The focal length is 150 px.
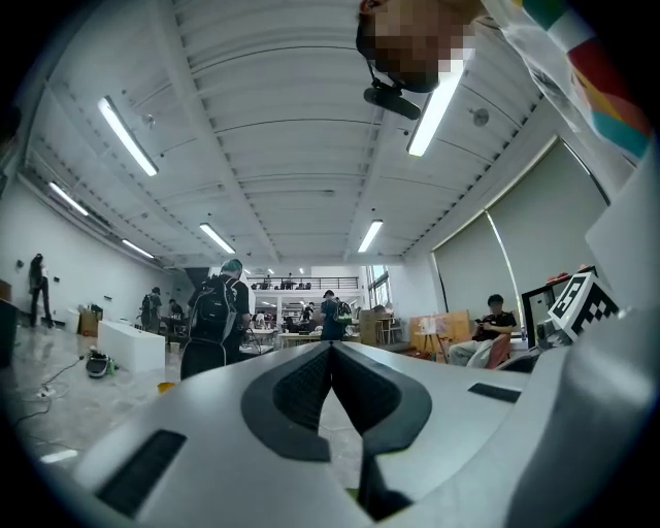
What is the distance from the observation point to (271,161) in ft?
5.494

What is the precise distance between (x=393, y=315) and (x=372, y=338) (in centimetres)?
105.3

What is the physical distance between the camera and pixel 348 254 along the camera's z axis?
13.330 ft

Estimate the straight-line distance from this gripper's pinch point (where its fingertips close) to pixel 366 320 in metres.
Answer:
5.009

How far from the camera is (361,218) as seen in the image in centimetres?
278.3

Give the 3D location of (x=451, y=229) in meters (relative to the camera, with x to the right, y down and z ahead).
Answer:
(2.466, -0.747, 2.618)

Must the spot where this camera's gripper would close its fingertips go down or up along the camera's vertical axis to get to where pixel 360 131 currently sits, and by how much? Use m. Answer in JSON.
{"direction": "up", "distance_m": 1.526}

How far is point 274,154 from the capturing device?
1583 millimetres

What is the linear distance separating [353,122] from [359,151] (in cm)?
37.2

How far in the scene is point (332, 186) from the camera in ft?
6.973

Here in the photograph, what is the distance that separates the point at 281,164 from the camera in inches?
68.29

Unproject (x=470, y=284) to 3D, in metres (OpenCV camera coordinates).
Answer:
(2.822, 0.350, 2.449)

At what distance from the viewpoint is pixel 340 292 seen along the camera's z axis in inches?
192.60

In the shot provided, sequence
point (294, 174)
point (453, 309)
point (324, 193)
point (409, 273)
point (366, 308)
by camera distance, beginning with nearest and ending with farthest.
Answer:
point (294, 174) → point (324, 193) → point (453, 309) → point (409, 273) → point (366, 308)

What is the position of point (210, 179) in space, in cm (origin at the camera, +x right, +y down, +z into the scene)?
(-170.2, -125.6, 176.6)

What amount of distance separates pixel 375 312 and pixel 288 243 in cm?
341.1

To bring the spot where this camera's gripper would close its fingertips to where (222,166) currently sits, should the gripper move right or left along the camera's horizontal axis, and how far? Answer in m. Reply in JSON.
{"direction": "left", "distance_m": 1.330}

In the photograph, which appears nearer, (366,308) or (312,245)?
(312,245)

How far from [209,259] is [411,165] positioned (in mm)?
5228

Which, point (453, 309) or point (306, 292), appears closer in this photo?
point (453, 309)

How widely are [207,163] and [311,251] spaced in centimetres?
302.2

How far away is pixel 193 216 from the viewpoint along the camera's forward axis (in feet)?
7.905

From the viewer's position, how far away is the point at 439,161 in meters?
1.596

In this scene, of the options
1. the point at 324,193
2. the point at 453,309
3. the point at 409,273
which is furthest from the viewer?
the point at 409,273

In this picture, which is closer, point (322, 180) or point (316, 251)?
point (322, 180)

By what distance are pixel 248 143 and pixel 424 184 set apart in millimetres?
2478

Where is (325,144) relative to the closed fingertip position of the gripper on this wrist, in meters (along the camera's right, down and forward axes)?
(-0.044, -1.451, 1.410)
